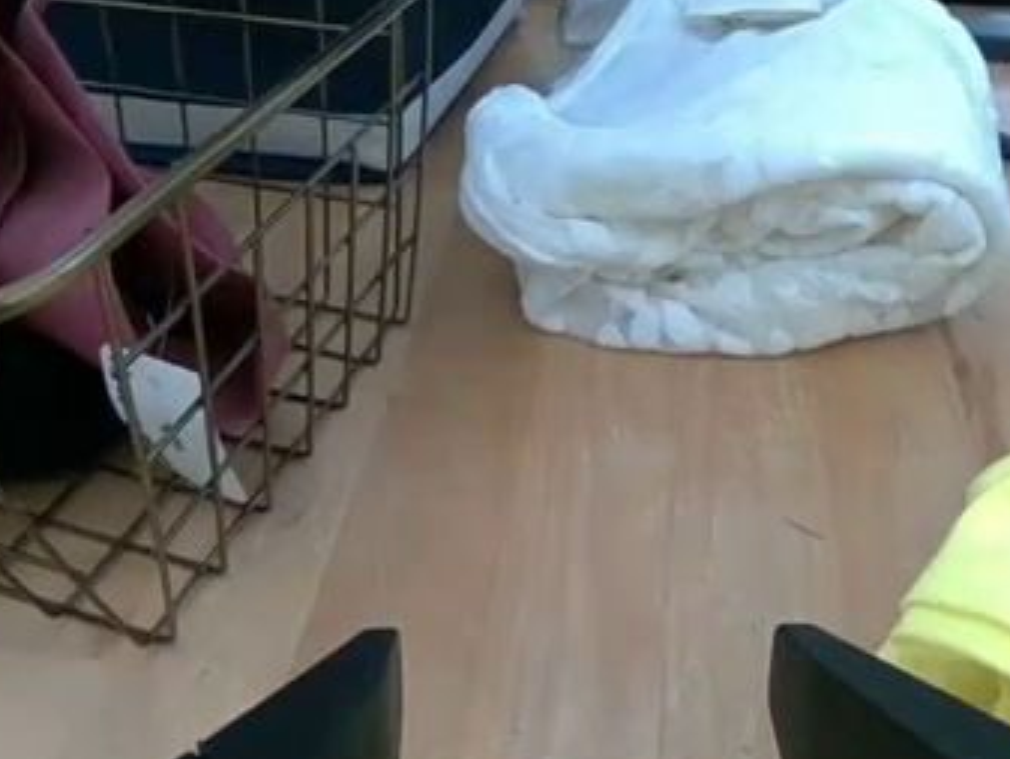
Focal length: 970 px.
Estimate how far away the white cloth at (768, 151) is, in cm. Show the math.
Real size ≈ 17.3 cm
Opposite edges: (465, 136), (1003, 163)
Size in the image = sqrt((1003 - 465)^2 + (163 - 136)^2) = 539 px
Distance = focal length * real size / size in the image = 970 * 17.3 / 539 = 31.1 cm
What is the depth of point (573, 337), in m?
0.345
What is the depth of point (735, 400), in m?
0.318
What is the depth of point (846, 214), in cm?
29.7
